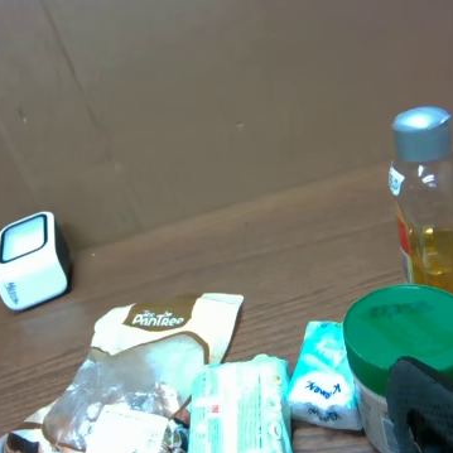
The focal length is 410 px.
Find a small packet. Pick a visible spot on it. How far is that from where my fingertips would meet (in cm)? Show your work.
Where the fingertips would meet: pixel (191, 375), depth: about 9.5 cm
Small packet: pixel (323, 386), depth: about 26.3 cm
Forward = object depth - fingertip depth = 26.3 - 9.5 = 16.8 cm
Right of the fingertips: about 8.5 cm
Down from the fingertips: about 6.9 cm
Total distance = sqrt(forward^2 + right^2 + down^2) = sqrt(16.8^2 + 8.5^2 + 6.9^2) = 20.1 cm
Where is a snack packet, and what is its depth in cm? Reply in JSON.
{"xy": [160, 338], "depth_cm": 37.3}
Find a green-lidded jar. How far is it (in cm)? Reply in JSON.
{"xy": [410, 321], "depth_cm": 21.4}
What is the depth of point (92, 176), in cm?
62.8
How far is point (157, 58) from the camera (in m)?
0.55
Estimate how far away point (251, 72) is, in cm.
54.8
